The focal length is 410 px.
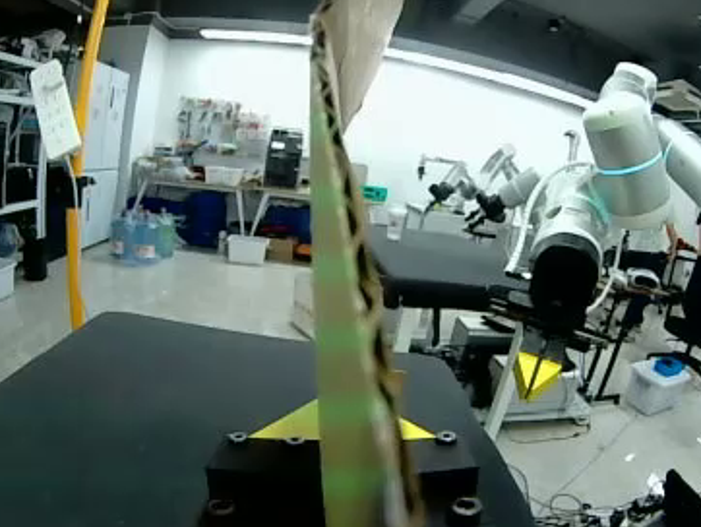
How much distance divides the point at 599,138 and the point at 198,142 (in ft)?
16.164

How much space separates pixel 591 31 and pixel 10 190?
6.400 meters

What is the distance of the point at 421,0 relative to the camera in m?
4.047

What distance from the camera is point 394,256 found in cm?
162.7

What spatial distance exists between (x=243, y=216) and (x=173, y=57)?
242.3 cm

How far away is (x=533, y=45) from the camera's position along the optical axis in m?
4.162

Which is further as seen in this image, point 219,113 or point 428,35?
point 219,113

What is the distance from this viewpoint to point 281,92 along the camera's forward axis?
461.5cm

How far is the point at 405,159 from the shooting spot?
15.597 feet

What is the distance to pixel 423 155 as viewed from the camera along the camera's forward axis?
4745mm

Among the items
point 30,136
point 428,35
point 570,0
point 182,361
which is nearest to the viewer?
point 182,361

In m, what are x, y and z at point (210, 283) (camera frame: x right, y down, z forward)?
(-1.188, 0.177, 3.326)

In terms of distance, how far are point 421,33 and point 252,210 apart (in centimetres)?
283.5

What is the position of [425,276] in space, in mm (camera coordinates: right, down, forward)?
(258, 44, 1401)

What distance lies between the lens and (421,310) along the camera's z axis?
1417 mm

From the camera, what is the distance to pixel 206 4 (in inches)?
156.37

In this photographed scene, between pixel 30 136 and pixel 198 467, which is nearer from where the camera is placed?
pixel 198 467
